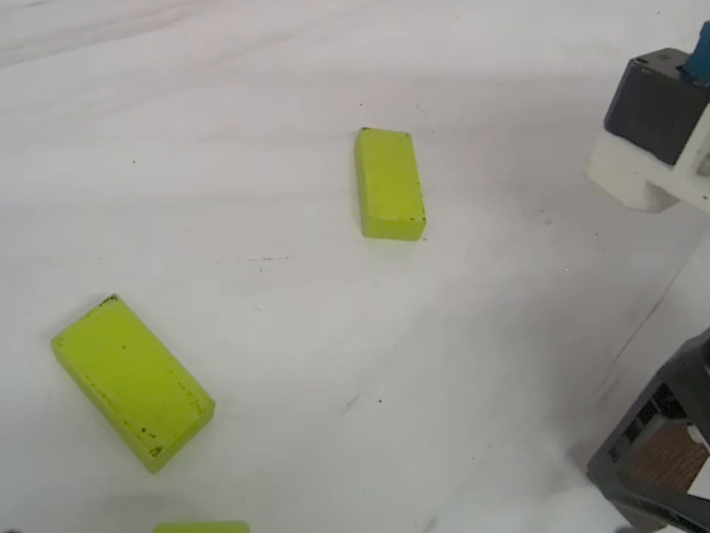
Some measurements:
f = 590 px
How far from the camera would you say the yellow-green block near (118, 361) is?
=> 8.7 in
